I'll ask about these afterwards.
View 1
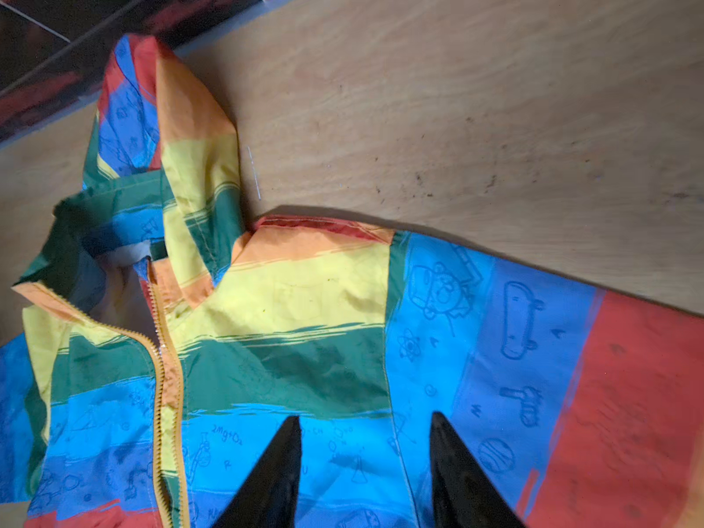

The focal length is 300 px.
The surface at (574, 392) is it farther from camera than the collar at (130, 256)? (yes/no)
no
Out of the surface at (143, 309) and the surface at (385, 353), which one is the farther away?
It would be the surface at (143, 309).
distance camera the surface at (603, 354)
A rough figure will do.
Roughly 16 cm.
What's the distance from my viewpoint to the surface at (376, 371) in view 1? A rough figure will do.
About 20 cm.
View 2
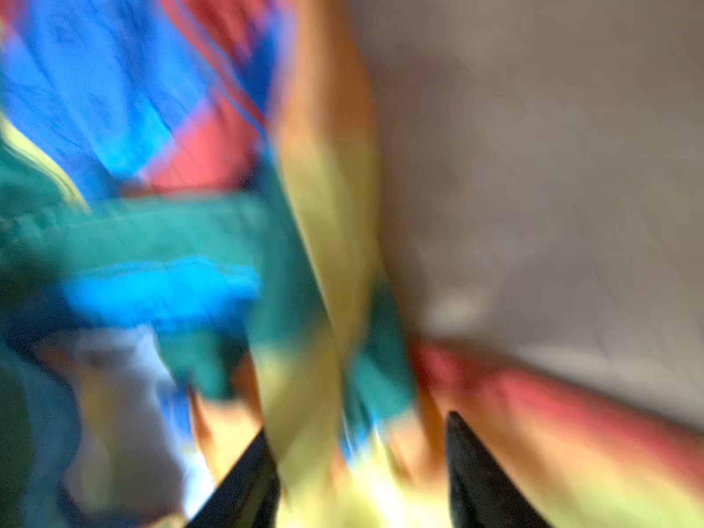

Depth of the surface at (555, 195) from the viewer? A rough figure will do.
It's roughly 10 cm from the lens.
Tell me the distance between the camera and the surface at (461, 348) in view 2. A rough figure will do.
The depth is 12 cm.
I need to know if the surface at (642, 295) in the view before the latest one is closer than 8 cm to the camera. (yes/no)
no
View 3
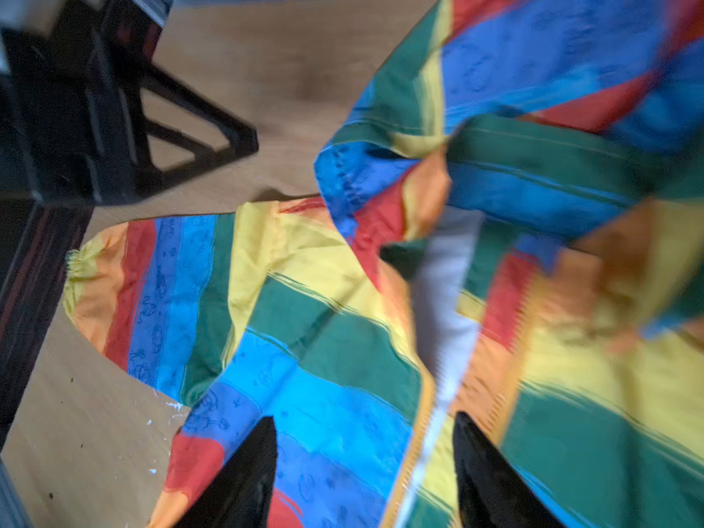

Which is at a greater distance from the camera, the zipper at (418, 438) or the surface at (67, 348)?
The surface at (67, 348) is the farther one.
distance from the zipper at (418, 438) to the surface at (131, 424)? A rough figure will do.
roughly 35 cm
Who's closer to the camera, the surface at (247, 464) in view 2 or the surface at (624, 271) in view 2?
The surface at (247, 464) in view 2 is the nearer one.
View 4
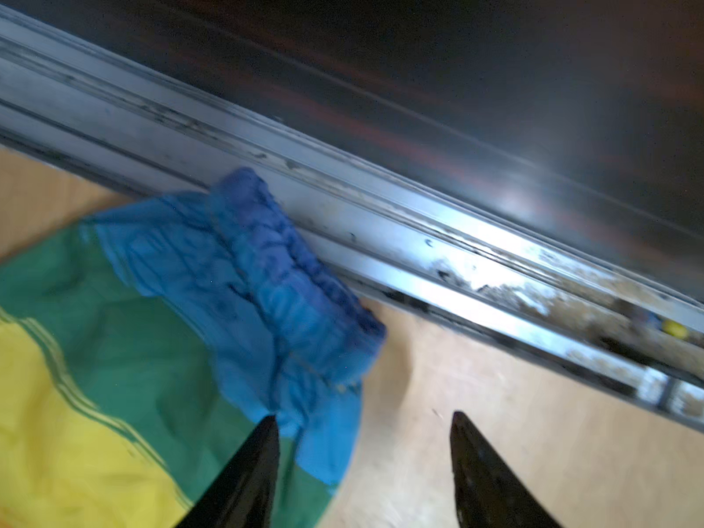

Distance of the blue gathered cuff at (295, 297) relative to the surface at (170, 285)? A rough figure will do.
Best guess: 5 cm.
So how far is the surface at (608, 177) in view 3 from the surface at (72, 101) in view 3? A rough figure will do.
Close to 28 cm.
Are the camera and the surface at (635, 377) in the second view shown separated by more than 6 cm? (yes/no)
yes
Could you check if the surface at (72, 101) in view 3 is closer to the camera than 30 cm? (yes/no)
yes
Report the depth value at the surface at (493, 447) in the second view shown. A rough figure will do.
Depth: 11 cm.
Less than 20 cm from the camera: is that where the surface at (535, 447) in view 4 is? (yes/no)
yes
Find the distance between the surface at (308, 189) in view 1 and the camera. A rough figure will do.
24 cm or so.
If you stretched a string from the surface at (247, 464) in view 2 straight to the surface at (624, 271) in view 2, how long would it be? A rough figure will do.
roughly 13 cm
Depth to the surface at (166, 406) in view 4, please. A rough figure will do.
Approximately 11 cm.
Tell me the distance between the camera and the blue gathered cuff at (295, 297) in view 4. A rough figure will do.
About 11 cm from the camera.
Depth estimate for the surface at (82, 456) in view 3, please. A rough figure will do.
About 38 cm from the camera.
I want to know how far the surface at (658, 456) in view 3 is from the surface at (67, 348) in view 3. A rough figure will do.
I'd say 64 cm.
